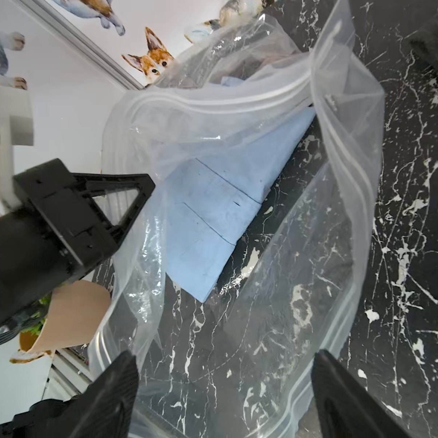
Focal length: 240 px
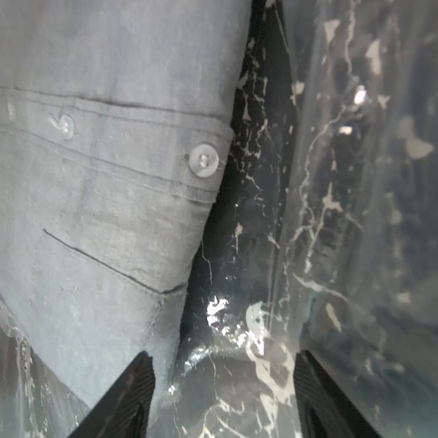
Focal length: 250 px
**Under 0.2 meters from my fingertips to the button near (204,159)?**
yes

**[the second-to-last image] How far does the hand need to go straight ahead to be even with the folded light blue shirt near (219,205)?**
0.243 meters forward.

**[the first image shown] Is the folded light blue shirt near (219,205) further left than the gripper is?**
yes

